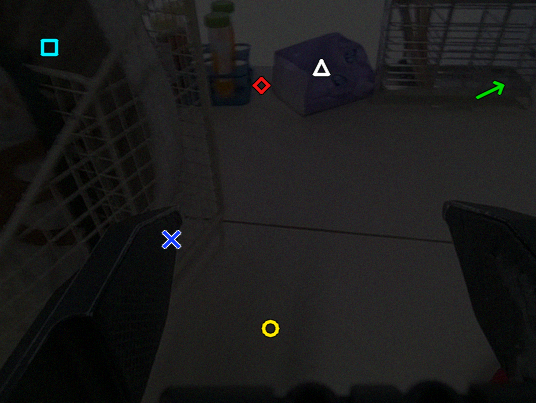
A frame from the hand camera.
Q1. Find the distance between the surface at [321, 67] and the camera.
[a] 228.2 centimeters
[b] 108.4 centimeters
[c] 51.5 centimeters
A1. c

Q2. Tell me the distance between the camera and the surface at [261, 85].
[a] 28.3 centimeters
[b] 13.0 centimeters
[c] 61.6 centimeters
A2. c

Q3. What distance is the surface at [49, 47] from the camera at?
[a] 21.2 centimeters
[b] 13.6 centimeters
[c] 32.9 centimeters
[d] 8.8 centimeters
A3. a

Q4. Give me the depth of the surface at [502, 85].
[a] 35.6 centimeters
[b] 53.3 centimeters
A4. b

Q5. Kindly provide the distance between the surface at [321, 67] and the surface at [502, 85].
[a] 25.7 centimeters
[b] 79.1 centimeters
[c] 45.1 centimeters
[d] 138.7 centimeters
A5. a

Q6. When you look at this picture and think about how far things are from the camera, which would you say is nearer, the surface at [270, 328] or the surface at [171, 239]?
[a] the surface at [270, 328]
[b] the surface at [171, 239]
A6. b

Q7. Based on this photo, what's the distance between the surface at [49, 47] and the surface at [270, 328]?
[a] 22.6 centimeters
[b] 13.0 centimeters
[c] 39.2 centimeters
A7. a

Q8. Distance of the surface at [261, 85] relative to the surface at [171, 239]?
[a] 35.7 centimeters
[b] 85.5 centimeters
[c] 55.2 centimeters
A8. c

